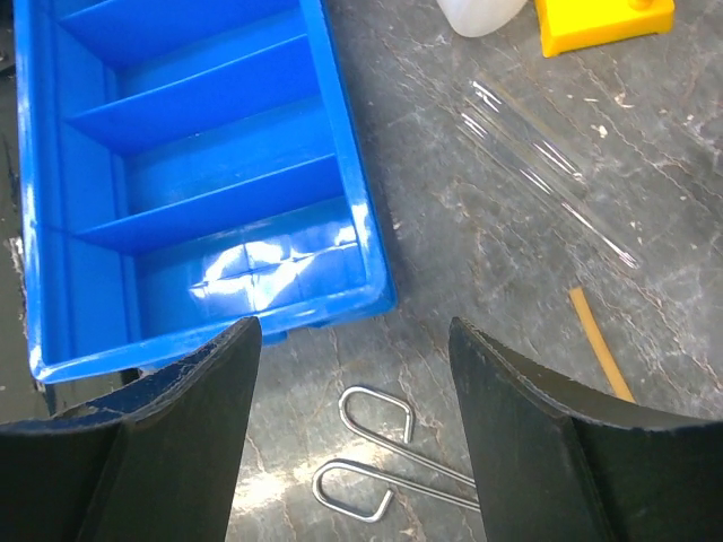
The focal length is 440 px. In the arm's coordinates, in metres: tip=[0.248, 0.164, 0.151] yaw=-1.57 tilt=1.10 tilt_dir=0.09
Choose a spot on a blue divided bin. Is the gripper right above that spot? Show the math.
Blue divided bin: at (197, 200)
Where the gripper would land: (394, 353)
Gap right in the picture ~ -0.109 m
Gap up in the picture ~ 0.089 m
Picture right, in the arm's axes = (cos(yaw), sin(yaw)) = (cos(-1.57), sin(-1.57)) = (0.001, -1.000)
Picture up, in the arm's axes = (-sin(yaw), cos(yaw)) = (1.000, 0.001)
Move = gap right * picture right + gap up * picture up = -0.109 * (0.001, -1.000) + 0.089 * (1.000, 0.001) = (0.089, 0.109) m
Target = tip + move = (0.248, 0.164) + (0.089, 0.109) = (0.337, 0.273) m
Distance to move = sqrt(0.089**2 + 0.109**2) = 0.141 m
Lined up (within 0.02 m)? 0.141 >= 0.02, so no
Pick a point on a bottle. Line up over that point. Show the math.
Bottle: at (472, 17)
Where the gripper would land: (394, 353)
Gap right in the picture ~ 0.060 m
Gap up in the picture ~ 0.212 m
Picture right, in the arm's axes = (cos(yaw), sin(yaw)) = (cos(-1.57), sin(-1.57)) = (0.001, -1.000)
Picture up, in the arm's axes = (-sin(yaw), cos(yaw)) = (1.000, 0.001)
Move = gap right * picture right + gap up * picture up = 0.060 * (0.001, -1.000) + 0.212 * (1.000, 0.001) = (0.212, -0.060) m
Target = tip + move = (0.248, 0.164) + (0.212, -0.060) = (0.460, 0.104) m
Distance to move = sqrt(0.212**2 + (-0.060)**2) = 0.220 m
Lined up already (within 0.02 m)? 0.220 >= 0.02, so no
